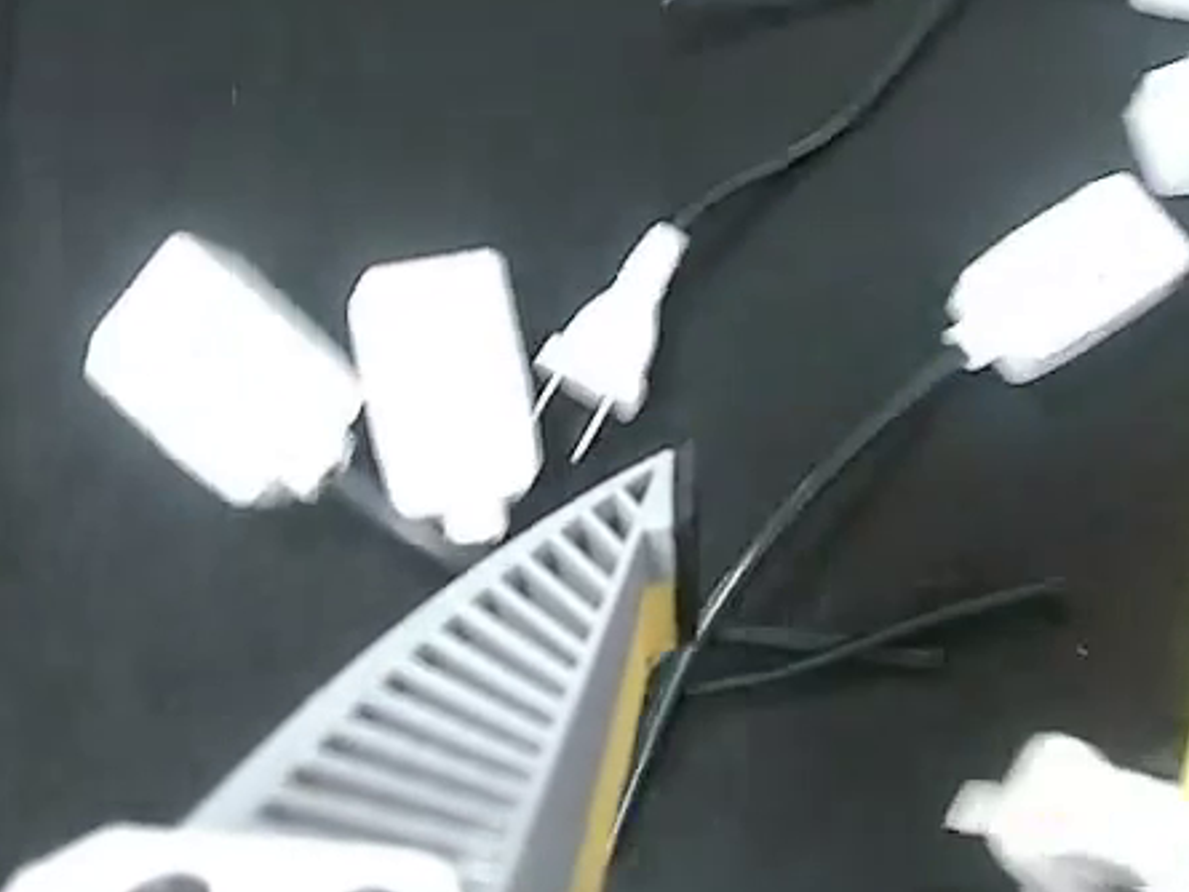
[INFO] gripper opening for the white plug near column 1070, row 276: 3 centimetres
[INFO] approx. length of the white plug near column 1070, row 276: 6 centimetres
